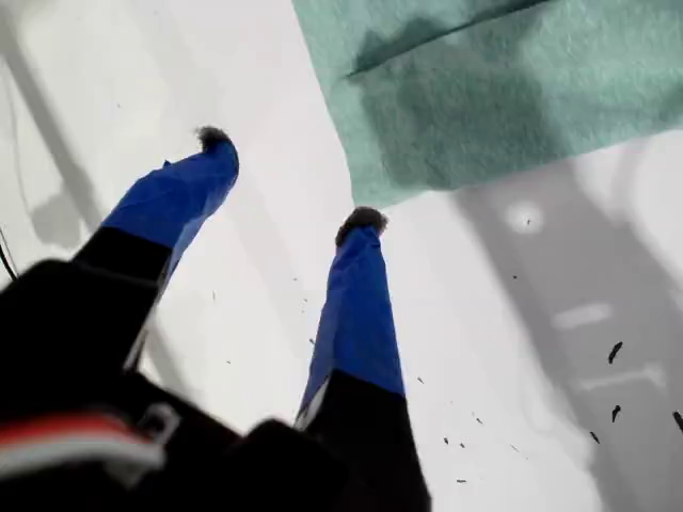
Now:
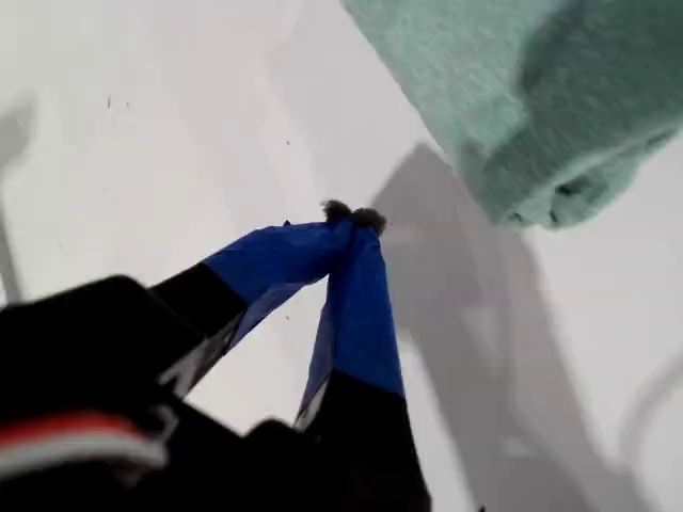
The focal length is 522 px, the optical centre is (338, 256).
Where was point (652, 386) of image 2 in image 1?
out of view
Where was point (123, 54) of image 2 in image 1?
out of view
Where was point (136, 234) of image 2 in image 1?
[210, 74]
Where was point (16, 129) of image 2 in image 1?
out of view
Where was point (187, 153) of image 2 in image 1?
out of view
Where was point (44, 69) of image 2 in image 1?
out of view
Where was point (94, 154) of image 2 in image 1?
out of view
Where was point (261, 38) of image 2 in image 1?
out of view
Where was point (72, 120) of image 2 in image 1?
out of view
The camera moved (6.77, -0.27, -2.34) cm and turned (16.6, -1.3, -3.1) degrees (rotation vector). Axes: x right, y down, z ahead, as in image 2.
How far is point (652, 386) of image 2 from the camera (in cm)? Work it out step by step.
In image 1: out of view, so can't triangulate
Depth ≈ 17.8 cm
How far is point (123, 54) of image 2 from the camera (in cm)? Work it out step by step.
In image 1: out of view, so can't triangulate
Depth ≈ 31.6 cm
